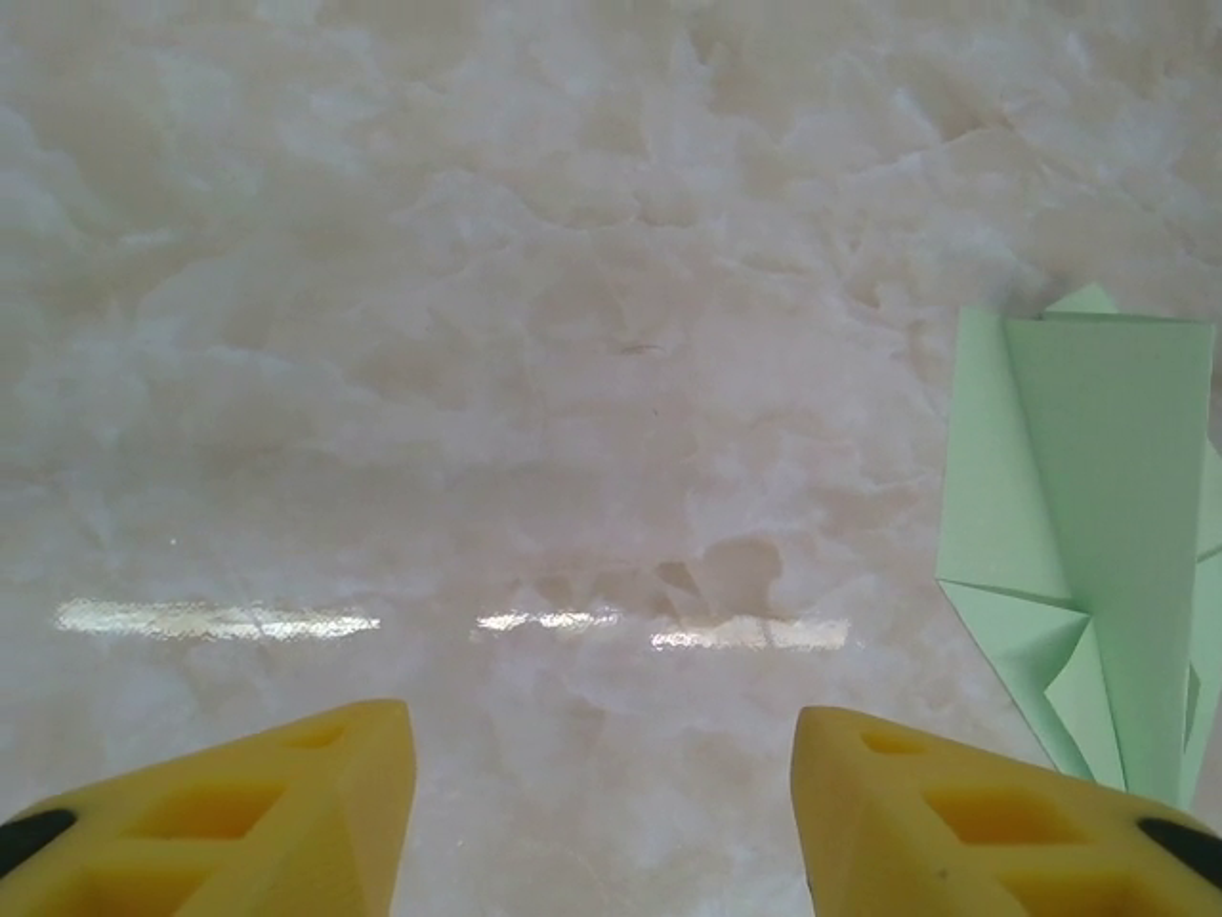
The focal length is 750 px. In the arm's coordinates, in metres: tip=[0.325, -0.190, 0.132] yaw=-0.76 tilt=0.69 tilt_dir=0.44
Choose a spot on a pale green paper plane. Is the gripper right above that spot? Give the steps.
Pale green paper plane: pixel (1079, 554)
Going straight down, the gripper lands at: (482, 663)
Gap right in the image ≈ 0.202 m
Gap up in the image ≈ 0.033 m
Image right, in the arm's axes = (cos(yaw), sin(yaw)) = (cos(-0.76), sin(-0.76)) = (0.725, -0.689)
Image up, in the arm's axes = (-sin(yaw), cos(yaw)) = (0.689, 0.725)
Move = gap right × image right + gap up × image up = 0.202 × (0.725, -0.689) + 0.033 × (0.689, 0.725) = (0.169, -0.115) m
New position = tip + move = (0.325, -0.190) + (0.169, -0.115) = (0.494, -0.305) m
Distance to move = √(0.169² + (-0.115)²) = 0.204 m
Lined up (within 0.02 m)? 0.204 ≥ 0.02, so no
